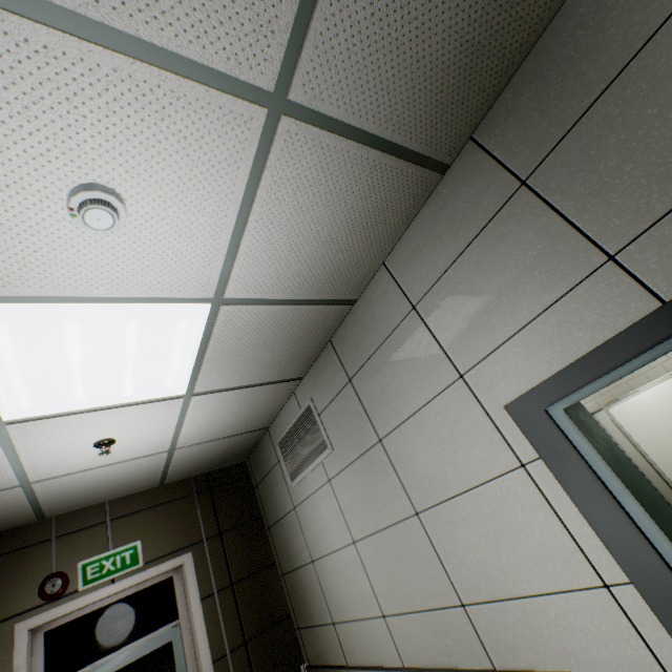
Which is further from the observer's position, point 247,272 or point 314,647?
point 314,647

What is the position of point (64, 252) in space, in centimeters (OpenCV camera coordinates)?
(-103, -32, 127)

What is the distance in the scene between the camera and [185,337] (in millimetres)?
1945

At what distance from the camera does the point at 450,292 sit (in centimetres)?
180

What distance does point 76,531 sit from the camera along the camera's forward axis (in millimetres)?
3221

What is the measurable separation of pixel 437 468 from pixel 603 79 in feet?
6.20

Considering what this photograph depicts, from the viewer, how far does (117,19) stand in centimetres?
86

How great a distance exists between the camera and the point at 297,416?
318cm

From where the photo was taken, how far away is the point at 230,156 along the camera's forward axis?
1248mm

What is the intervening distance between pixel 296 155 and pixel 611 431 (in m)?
5.17

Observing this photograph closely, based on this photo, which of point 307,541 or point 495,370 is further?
point 307,541

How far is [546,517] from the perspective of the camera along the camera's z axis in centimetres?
148

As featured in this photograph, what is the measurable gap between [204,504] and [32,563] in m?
1.47

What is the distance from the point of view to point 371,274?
7.25ft

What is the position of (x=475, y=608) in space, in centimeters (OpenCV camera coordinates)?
(74, 145, 179)

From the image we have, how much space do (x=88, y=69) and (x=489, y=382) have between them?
187 cm

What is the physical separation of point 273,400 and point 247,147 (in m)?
2.35

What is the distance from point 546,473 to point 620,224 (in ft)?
3.41

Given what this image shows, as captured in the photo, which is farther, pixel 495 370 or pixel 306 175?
pixel 495 370

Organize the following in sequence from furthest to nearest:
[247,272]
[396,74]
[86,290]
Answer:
[247,272]
[86,290]
[396,74]

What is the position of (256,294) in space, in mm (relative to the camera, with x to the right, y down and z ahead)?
(-450, -235, 1905)

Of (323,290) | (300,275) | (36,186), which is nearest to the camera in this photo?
(36,186)

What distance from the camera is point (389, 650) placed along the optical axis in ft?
7.72
